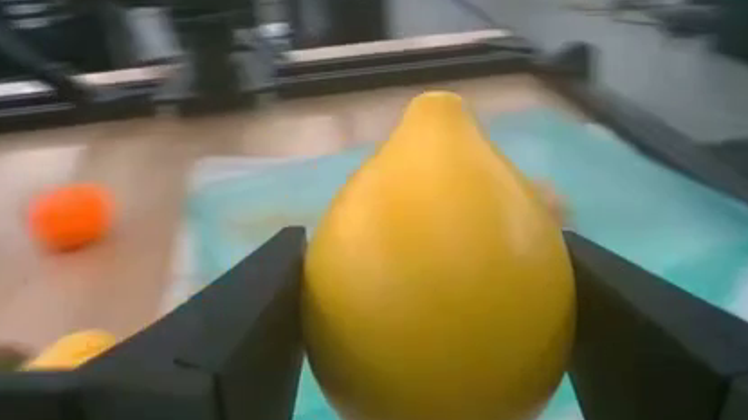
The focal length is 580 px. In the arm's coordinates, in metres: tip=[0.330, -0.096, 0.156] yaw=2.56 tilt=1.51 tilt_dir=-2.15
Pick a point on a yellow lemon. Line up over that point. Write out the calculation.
Yellow lemon: pixel (438, 294)
Where the gripper would land: (429, 269)
Gap right in the picture ≈ -0.001 m
Gap up in the picture ≈ -0.027 m
Picture right, in the arm's axes = (cos(yaw), sin(yaw)) = (cos(2.56), sin(2.56)) = (-0.836, 0.549)
Picture up, in the arm's axes = (-sin(yaw), cos(yaw)) = (-0.549, -0.836)
Move = gap right × picture right + gap up × picture up = -0.001 × (-0.836, 0.549) + (-0.027) × (-0.549, -0.836) = (0.016, 0.022) m
Goal = tip + move = (0.330, -0.096) + (0.016, 0.022) = (0.346, -0.074) m
Distance to move = √(0.016² + 0.022²) = 0.027 m
Lined up already (within 0.02 m)? 0.027 ≥ 0.02, so no
